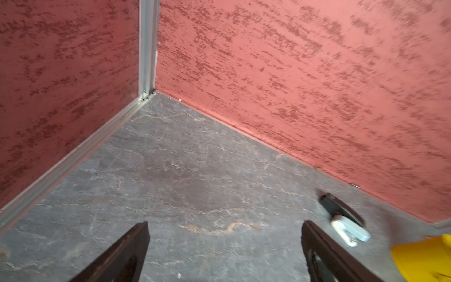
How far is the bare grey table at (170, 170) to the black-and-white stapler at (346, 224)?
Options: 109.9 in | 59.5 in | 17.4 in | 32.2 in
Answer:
17.4 in
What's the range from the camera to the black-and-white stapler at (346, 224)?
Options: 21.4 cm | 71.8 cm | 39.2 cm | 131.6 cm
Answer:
39.2 cm
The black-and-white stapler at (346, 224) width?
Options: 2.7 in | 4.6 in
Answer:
2.7 in
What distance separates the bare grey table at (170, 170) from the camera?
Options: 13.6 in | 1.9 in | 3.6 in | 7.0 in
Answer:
13.6 in
